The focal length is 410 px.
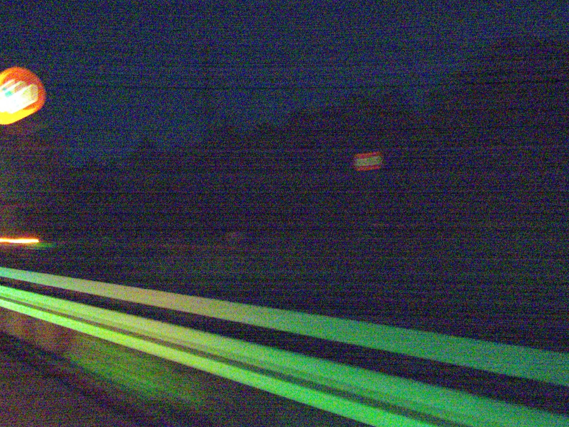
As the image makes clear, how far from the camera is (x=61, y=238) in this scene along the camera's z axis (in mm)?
52633

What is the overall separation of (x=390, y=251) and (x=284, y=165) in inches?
544

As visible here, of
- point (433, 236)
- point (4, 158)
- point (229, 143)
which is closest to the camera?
point (4, 158)

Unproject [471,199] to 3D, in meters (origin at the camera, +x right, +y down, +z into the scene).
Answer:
(11.43, -0.79, 26.41)

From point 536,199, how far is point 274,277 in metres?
16.9

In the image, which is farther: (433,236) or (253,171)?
(253,171)

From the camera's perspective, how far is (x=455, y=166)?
2847 cm

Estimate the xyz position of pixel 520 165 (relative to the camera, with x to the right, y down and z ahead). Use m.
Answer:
(12.74, -2.52, 23.73)

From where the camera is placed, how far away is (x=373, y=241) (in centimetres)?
2692

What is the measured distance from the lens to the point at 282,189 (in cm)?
3301

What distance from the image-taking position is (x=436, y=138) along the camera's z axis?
3059 centimetres

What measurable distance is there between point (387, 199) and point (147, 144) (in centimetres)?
3220

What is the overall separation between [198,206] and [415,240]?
66.4 feet

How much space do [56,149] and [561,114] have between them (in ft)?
92.3

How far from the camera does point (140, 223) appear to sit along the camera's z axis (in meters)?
43.2

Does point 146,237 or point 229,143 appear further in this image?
point 146,237

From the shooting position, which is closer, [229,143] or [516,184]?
[516,184]

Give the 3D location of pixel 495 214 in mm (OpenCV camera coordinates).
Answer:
(11880, 39, 24502)

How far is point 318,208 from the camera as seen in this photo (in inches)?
1194

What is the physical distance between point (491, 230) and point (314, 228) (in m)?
11.4

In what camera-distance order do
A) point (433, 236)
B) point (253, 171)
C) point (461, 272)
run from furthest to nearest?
point (253, 171) → point (433, 236) → point (461, 272)

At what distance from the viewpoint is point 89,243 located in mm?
44258

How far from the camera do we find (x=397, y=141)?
32.6 meters
